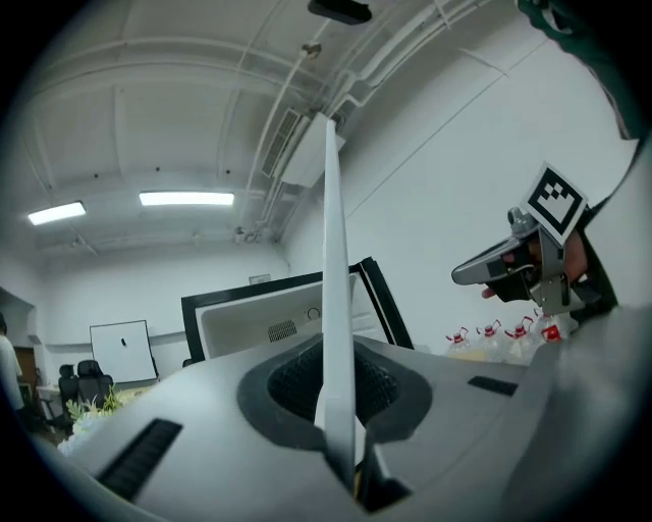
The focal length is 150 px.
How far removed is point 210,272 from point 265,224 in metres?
1.446

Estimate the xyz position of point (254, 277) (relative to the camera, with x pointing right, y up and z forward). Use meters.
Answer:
(-1.474, -0.418, 2.897)

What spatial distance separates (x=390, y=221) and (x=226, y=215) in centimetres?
276.1

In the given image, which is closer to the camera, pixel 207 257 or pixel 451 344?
pixel 451 344

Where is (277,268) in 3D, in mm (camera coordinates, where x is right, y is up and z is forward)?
(-1107, -257, 3296)

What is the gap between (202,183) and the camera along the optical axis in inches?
73.55

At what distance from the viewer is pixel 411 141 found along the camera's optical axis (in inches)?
51.24

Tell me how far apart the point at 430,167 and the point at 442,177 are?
0.168 meters

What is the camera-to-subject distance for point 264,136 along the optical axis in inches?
53.70

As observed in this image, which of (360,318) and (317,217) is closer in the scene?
(360,318)

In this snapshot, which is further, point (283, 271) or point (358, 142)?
point (283, 271)

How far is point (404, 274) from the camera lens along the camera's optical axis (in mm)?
1493

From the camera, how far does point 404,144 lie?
1.358 meters

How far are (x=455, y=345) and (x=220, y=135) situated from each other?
3440mm

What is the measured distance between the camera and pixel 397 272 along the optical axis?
5.108ft

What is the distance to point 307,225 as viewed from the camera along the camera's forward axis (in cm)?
276.3

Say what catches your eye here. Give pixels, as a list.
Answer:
- shelf (331, 256)

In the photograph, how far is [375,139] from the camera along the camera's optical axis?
1.618m
